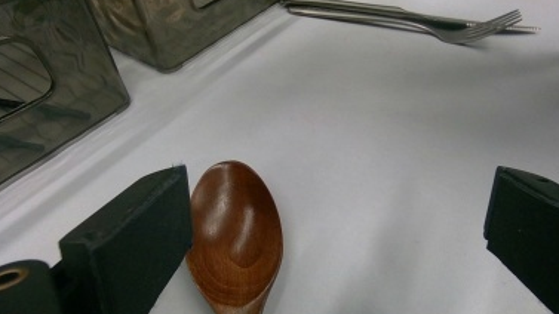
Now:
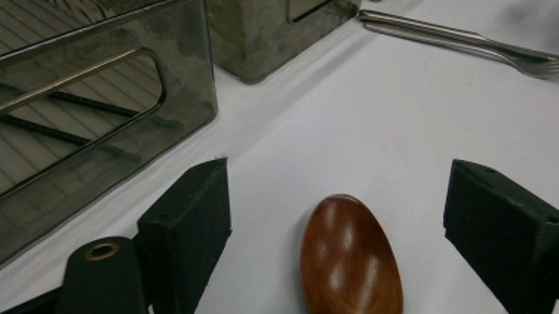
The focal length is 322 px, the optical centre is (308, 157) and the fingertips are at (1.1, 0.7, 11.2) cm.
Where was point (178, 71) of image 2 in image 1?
[67, 60]
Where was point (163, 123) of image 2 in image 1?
[64, 113]
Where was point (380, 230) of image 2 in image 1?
[265, 191]
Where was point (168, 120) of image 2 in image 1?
[69, 109]
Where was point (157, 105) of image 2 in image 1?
[46, 96]
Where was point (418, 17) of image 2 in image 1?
out of view
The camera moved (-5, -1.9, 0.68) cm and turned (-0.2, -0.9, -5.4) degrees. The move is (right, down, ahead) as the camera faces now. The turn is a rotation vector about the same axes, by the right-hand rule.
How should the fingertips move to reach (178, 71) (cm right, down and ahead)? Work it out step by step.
In image 1: (67, 60)
Lens distortion: small
With the camera's turn undone = (67, 60) rotated by (0.2, 0.9, 5.4) degrees = (85, 38)
Parallax in x = 85 - 178 = -93 px
Pixels from centre = 85 - 308 = -223 px
Depth = (focal length * move right - pixels from centre * move ahead) / parallax = (322 * (-5) - (-223) * 0.68) / (-93) = (-1610 - (-151.64)) / (-93) = -1458.36 / (-93) = 15.7 cm
Right of the camera = (x - centre x) * depth / focal length = (178 - 308) * 15.7 / 322 = -6.3 cm
Down from the camera = (y - centre y) * depth / focal length = (71 - 157) * 15.7 / 322 = -4.2 cm
Offset = (right, down, depth) - fingertips = (-6.3, -4.2, 15.7) - (1.1, 0.7, 11.2) = (-7.4, -4.9, 4.5) cm
Between the fingers? no
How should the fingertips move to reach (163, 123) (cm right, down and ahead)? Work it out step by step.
In image 1: (64, 113)
Lens distortion: small
With the camera's turn undone = (64, 113) rotated by (0.2, 0.9, 5.4) degrees = (77, 90)
Parallax in x = 77 - 163 = -86 px
Pixels from centre = 77 - 308 = -231 px
Depth = (focal length * move right - pixels from centre * move ahead) / parallax = (322 * (-5) - (-231) * 0.68) / (-86) = (-1610 - (-157.08)) / (-86) = -1452.92 / (-86) = 16.9 cm
Right of the camera = (x - centre x) * depth / focal length = (163 - 308) * 16.9 / 322 = -7.6 cm
Down from the camera = (y - centre y) * depth / focal length = (123 - 157) * 16.9 / 322 = -1.8 cm
Offset = (right, down, depth) - fingertips = (-7.6, -1.8, 16.9) - (1.1, 0.7, 11.2) = (-8.7, -2.5, 5.7) cm
Between the fingers? no
